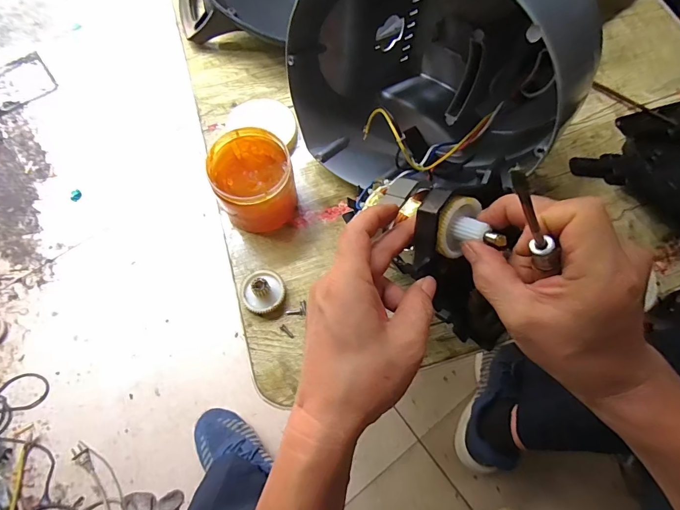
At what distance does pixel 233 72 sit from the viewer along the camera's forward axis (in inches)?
19.99

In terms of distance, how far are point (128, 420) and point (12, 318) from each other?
0.357m

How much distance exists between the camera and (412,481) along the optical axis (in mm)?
772

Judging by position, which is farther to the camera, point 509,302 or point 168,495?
point 168,495

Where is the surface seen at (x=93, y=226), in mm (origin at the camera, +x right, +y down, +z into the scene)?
(-614, -71, 922)

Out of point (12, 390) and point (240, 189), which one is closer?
point (240, 189)

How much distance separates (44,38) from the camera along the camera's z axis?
3.832ft

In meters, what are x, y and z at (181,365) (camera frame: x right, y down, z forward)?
(-0.343, 0.238, 0.810)

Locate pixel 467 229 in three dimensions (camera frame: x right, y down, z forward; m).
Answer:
(0.092, -0.018, 0.284)

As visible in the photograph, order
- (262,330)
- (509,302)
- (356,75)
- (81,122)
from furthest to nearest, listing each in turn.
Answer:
(81,122) > (356,75) > (262,330) > (509,302)

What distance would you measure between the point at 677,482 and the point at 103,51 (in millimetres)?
1507

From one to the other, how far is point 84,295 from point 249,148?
706 mm

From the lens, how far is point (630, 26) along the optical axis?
560 mm

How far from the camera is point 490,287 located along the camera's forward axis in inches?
10.21

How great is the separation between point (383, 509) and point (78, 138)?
46.60 inches

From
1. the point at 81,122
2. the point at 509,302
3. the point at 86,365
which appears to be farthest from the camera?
the point at 81,122

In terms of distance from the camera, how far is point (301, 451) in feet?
0.699

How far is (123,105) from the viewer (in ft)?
3.580

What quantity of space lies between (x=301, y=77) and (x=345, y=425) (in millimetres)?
337

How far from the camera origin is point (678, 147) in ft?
1.527

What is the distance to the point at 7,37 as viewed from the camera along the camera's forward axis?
1178 mm

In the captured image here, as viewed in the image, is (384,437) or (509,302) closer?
(509,302)

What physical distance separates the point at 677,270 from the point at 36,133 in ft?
4.553
